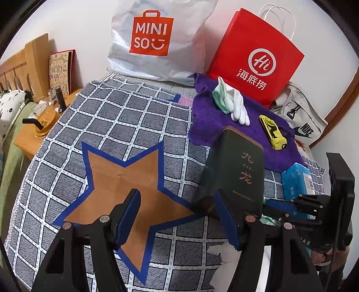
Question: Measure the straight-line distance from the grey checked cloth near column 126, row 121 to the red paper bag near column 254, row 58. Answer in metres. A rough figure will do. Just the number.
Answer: 0.35

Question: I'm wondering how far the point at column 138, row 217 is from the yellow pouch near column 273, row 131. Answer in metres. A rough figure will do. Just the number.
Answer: 0.38

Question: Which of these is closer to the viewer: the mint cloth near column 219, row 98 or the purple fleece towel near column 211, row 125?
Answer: purple fleece towel

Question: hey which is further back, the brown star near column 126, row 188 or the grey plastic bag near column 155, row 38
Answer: grey plastic bag

